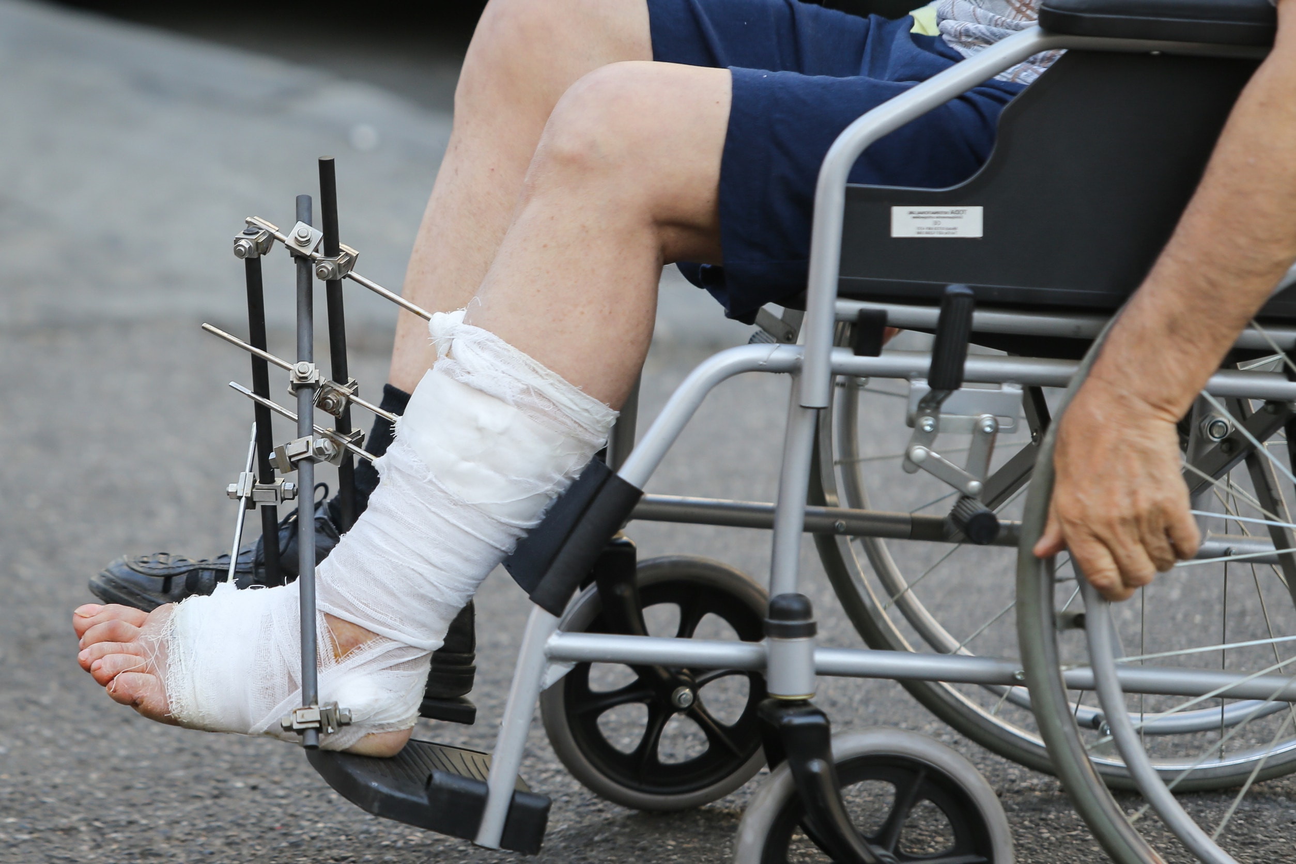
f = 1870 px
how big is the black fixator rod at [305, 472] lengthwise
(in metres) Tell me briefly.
0.40 metres, roughly.

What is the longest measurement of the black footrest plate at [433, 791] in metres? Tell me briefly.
Roughly 0.18 metres.

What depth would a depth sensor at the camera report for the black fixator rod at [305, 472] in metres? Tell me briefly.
Approximately 1.37 metres.

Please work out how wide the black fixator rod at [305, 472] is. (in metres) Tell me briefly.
Somewhere near 0.01 metres.

